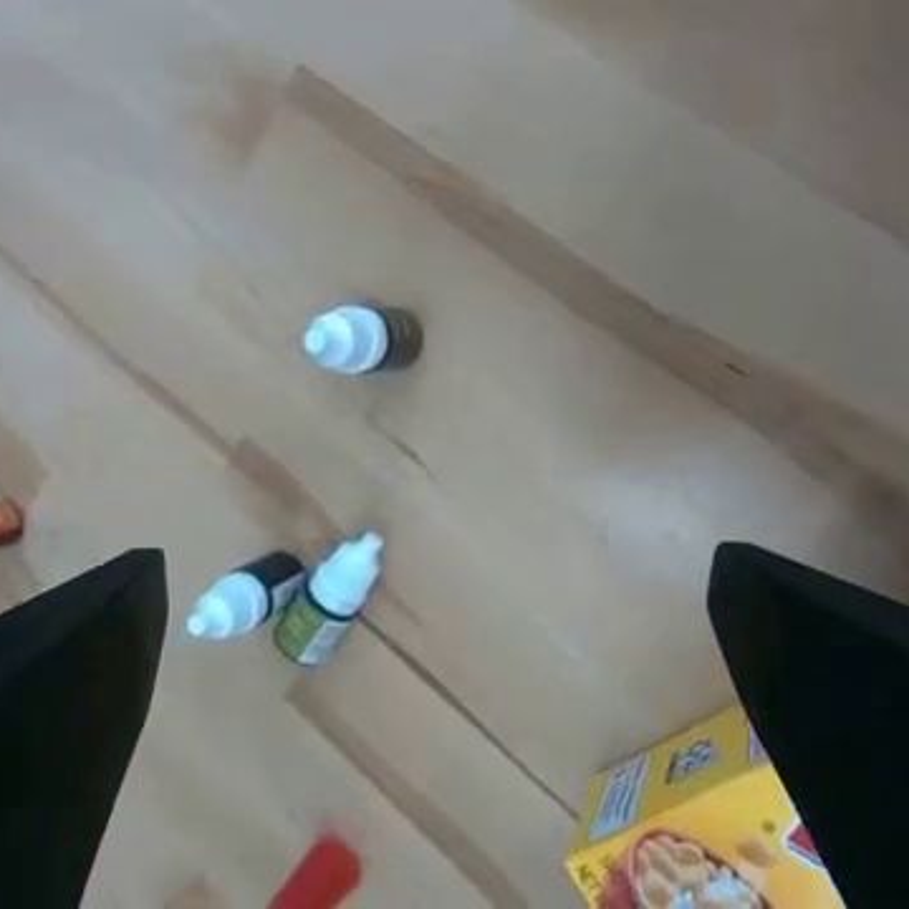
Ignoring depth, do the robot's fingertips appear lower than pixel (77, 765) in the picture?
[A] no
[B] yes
[A] no
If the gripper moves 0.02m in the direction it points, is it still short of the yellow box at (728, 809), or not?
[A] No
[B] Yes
[B] Yes
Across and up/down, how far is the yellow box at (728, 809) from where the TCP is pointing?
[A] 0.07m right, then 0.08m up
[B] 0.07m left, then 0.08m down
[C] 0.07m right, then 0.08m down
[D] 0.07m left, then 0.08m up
[C] 0.07m right, then 0.08m down
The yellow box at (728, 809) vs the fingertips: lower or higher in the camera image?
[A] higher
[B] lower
[B] lower
